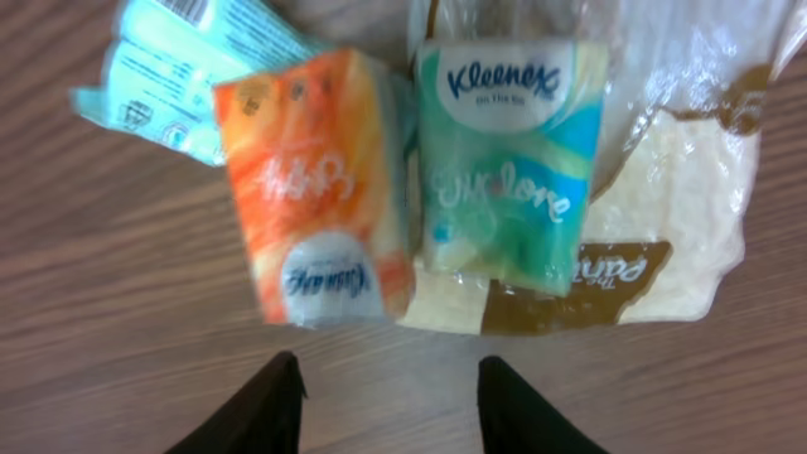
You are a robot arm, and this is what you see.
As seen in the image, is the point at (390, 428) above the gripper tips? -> No
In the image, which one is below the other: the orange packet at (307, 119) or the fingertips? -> The fingertips
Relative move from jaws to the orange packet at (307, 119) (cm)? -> Left 2.5 cm, then up 5.1 cm, then forward 4.0 cm
